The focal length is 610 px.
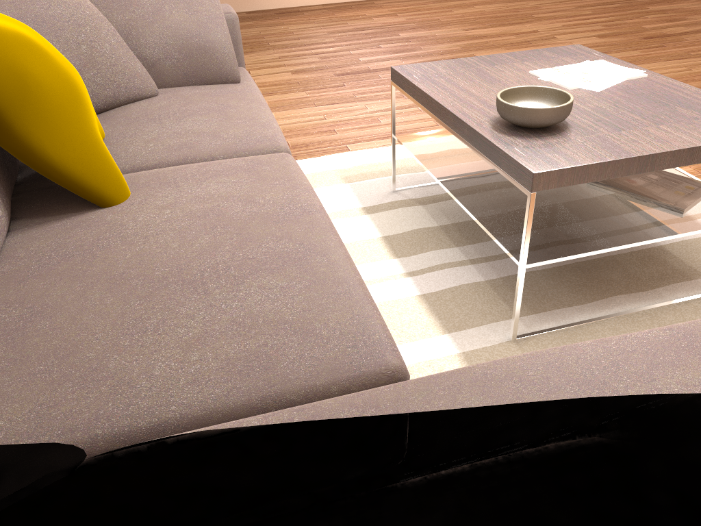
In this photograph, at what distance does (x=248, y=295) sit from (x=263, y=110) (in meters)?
1.12

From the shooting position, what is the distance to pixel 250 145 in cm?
179

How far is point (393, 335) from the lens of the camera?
1.89 metres

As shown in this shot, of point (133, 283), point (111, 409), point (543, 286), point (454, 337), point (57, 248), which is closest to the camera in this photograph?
point (111, 409)

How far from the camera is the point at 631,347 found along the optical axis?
981 mm

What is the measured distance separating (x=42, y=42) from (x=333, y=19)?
199 inches

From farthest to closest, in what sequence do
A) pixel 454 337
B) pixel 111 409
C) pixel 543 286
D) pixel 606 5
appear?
pixel 606 5 > pixel 543 286 > pixel 454 337 > pixel 111 409

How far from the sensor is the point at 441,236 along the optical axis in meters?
2.38

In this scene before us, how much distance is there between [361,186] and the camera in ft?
9.14

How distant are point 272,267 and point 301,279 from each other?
0.07 metres

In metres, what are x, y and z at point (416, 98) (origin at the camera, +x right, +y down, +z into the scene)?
(0.24, -0.60, 2.22)

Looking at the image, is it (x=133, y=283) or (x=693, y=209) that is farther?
(x=693, y=209)

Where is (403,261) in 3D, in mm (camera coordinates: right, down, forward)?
(196, -4, 2237)

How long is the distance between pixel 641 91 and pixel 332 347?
161cm

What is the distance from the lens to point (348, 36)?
5432mm

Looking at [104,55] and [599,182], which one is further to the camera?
[599,182]

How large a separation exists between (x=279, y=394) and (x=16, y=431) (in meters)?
0.38

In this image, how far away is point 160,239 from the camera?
4.18 ft

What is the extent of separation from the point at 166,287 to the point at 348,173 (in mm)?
1880

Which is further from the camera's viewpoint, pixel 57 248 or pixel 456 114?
pixel 456 114

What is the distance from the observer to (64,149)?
137cm

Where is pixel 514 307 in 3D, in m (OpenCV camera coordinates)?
(0.48, 0.13, 1.77)

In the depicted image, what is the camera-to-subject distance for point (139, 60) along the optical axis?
2158mm
